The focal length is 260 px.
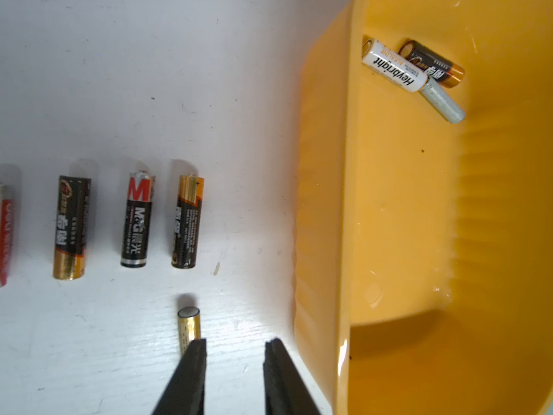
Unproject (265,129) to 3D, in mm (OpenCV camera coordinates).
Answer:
(-8, -46, 164)

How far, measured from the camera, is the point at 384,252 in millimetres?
207

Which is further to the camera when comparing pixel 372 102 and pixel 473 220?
pixel 473 220

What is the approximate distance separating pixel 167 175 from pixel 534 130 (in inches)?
9.18

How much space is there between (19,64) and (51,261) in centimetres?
9.5

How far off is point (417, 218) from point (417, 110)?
0.076m

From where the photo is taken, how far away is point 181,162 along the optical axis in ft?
0.475

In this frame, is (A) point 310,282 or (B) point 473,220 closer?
(A) point 310,282

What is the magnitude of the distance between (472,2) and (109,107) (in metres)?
0.216

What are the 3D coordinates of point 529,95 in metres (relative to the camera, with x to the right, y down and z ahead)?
(0.160, -0.068, 0.192)

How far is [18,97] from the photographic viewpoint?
0.361 feet

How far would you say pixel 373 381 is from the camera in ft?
0.666

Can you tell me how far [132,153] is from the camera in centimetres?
13.4

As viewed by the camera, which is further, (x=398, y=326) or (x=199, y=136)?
(x=398, y=326)

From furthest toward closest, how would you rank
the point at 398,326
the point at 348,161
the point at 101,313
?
the point at 398,326 > the point at 101,313 > the point at 348,161

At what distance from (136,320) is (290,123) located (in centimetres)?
14.7

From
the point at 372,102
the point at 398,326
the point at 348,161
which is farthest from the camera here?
the point at 398,326

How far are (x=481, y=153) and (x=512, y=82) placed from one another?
1.79 inches

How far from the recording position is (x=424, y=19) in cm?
18.2

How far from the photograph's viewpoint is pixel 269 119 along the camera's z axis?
165 millimetres

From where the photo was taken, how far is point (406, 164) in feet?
0.684

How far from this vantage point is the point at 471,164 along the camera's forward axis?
0.724ft

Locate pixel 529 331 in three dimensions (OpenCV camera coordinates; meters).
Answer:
(0.158, 0.073, 0.191)
